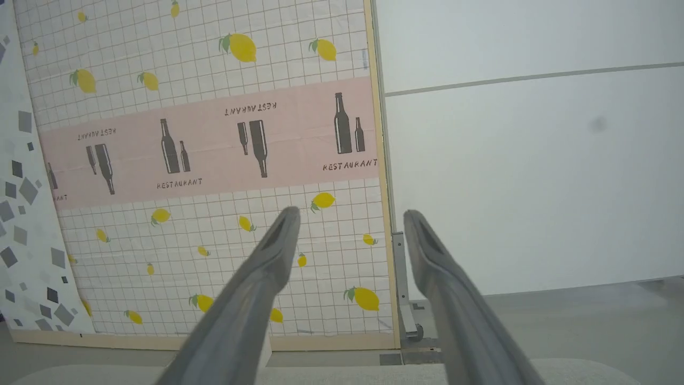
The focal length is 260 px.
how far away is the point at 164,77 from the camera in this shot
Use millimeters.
864
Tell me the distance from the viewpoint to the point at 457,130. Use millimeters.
972
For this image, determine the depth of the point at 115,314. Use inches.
41
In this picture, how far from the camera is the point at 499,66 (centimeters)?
93
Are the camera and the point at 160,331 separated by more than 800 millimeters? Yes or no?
Yes.
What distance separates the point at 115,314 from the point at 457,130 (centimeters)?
155
